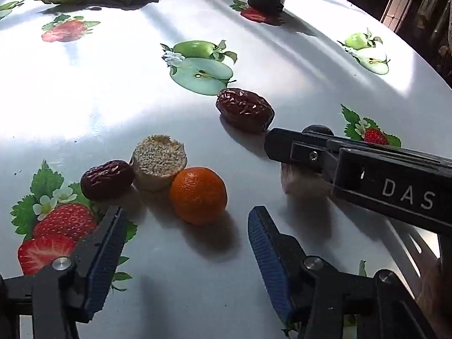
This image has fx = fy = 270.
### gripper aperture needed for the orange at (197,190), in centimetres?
roughly 3 cm

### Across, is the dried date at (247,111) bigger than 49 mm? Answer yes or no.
no

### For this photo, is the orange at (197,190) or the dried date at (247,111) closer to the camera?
the orange

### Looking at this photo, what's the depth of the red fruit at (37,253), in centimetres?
roughly 13 cm

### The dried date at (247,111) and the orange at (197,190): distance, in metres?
roughly 0.08 m

